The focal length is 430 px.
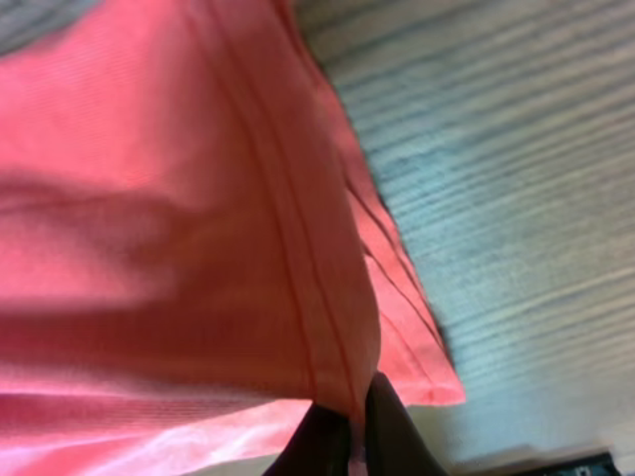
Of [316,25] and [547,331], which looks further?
[547,331]

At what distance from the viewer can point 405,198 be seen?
153mm

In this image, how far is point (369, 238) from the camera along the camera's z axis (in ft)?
0.520

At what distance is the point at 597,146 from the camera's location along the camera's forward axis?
0.454ft

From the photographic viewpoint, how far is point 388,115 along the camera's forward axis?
0.133m

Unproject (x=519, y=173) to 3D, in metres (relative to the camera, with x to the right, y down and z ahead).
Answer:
(0.072, -0.023, 0.146)

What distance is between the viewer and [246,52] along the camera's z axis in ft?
0.379

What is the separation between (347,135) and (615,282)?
0.144 metres

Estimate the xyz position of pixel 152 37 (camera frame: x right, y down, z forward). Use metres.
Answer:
(-0.042, -0.052, 0.114)

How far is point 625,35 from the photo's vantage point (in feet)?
0.379

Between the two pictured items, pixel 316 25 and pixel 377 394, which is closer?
pixel 377 394

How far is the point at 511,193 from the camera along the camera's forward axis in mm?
151

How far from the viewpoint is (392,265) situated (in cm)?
16.7

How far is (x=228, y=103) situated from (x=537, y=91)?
0.093 meters

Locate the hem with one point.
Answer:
(320, 291)

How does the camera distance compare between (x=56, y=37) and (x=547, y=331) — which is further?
(x=547, y=331)

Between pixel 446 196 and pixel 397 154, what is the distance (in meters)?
0.026
